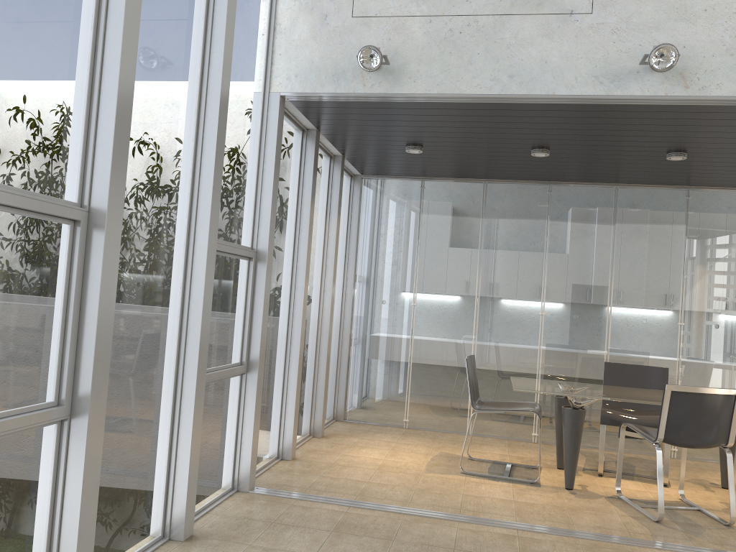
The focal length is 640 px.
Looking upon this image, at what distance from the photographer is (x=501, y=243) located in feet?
22.1

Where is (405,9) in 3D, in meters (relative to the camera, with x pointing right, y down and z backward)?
(0.24, -1.75, -4.20)

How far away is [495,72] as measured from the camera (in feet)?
13.3

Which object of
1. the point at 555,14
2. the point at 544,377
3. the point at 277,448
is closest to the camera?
the point at 555,14

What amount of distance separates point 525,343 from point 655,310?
1309 millimetres

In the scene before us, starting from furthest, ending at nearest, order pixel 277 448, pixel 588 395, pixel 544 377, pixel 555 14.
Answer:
pixel 544 377
pixel 277 448
pixel 588 395
pixel 555 14

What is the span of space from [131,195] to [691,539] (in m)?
3.82

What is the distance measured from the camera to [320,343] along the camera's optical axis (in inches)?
239

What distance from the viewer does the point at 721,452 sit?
525 centimetres

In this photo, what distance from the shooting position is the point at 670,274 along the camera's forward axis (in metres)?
6.36

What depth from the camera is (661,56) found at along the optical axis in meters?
3.70

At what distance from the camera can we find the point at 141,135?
291 cm

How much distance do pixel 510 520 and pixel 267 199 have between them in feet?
8.62

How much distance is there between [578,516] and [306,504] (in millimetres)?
1805

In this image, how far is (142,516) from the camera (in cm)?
314

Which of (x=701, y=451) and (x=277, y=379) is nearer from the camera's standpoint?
(x=277, y=379)

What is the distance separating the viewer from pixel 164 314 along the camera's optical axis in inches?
127

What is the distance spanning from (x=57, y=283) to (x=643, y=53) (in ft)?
11.5

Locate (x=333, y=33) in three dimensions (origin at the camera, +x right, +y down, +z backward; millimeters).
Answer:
(-230, -1632, -4288)

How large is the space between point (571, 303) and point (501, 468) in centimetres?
203

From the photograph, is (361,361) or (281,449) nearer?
(281,449)

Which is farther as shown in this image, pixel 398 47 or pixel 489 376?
pixel 489 376

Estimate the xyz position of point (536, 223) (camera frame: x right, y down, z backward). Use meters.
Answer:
(1.76, -0.54, -6.64)
